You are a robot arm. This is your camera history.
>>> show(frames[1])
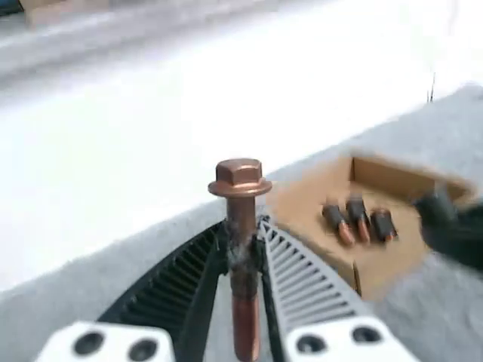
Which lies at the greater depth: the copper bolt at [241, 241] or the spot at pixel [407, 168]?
spot at pixel [407, 168]
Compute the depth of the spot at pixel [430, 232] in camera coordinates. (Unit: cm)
17.8
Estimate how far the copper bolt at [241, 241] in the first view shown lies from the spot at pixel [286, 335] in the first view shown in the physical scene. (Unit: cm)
4.4
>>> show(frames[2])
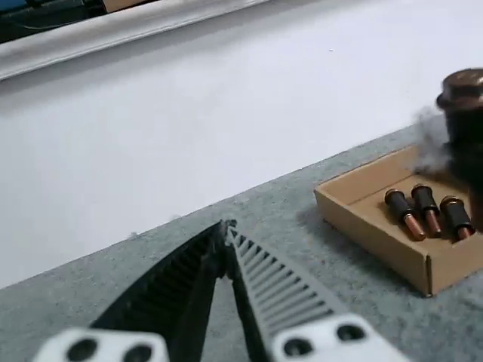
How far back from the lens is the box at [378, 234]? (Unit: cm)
28.8
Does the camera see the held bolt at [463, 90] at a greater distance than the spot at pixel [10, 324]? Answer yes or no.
No.
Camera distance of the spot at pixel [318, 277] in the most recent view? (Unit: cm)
30.4
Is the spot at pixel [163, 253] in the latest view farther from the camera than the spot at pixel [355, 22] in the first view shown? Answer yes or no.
No.
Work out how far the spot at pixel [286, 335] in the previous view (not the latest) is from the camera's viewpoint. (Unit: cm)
7.5
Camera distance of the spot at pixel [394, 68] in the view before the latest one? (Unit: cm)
60.5
